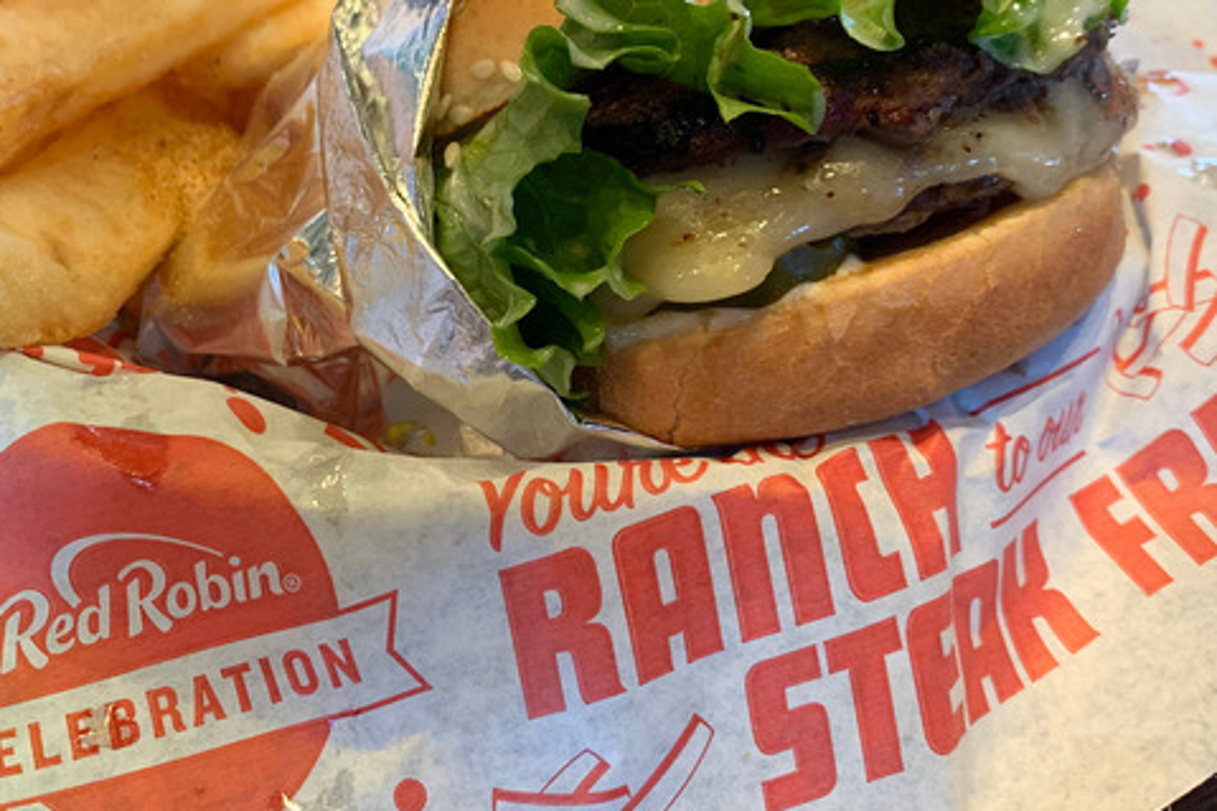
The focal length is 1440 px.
the green lettuce depth (from camera) ... 0.184 m
the aluminum foil distance to camera ... 0.204 m
the golden fry @ 153,6 distance from lens ... 0.225 m
the bottom bun @ 870,331 depth ... 0.205 m
sensor-to-burger distance ... 0.196 m
